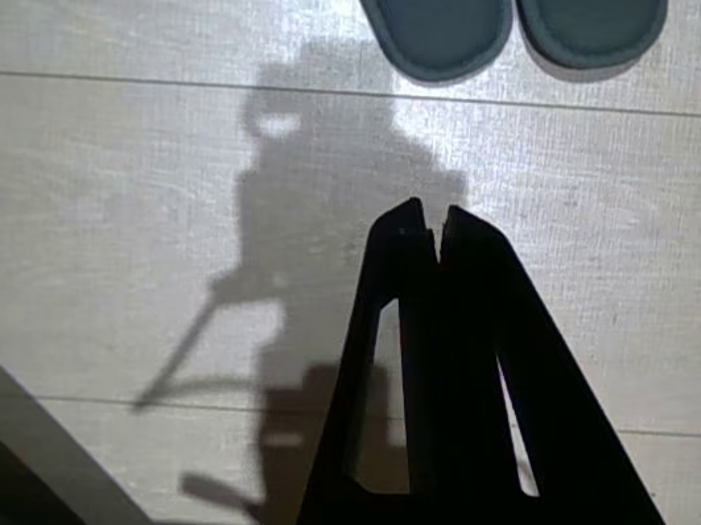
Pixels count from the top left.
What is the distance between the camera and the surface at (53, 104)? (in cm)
51.0 cm
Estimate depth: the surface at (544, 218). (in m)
0.513 m
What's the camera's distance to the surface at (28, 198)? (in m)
0.518 m
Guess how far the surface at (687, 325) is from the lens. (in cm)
52.0 cm
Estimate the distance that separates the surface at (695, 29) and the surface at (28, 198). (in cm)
40.8 cm
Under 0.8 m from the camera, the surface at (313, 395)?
Yes
